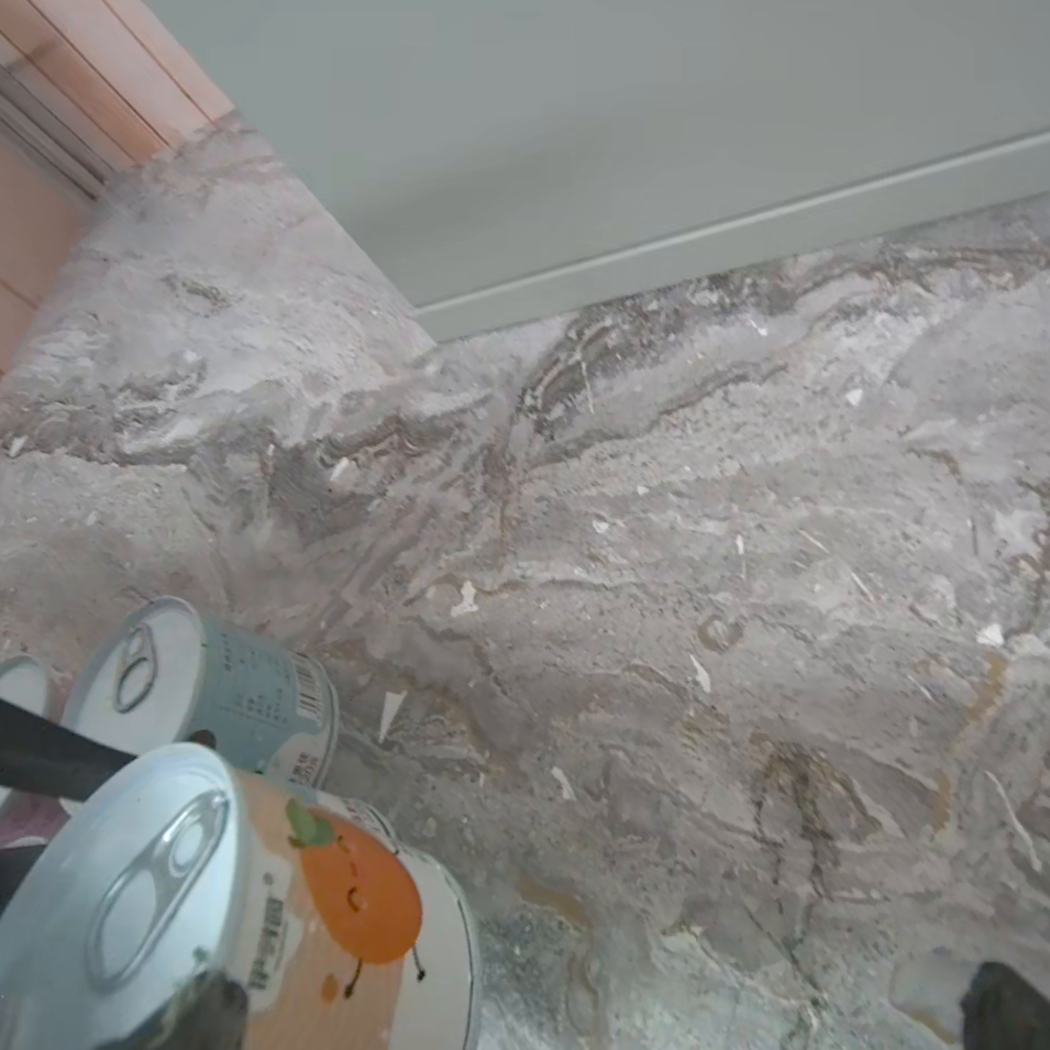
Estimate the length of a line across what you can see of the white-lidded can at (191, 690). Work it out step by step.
Actual size ≈ 9.3 cm
Endpoints: (94, 653), (334, 744)
Apparent size = √((334 - 94)² + (744 - 653)²) = 257 px
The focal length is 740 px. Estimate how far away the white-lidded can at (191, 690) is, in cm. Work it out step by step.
Depth = focal length · actual size / apparent size = 740 · 9.3 / 257 = 26.8 cm
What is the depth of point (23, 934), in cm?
13.5
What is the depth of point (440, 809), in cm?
25.4
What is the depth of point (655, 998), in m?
0.198
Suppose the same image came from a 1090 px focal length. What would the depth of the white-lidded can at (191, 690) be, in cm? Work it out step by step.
Depth = focal length · actual size / apparent size = 1090 · 9.3 / 257 = 39.4 cm
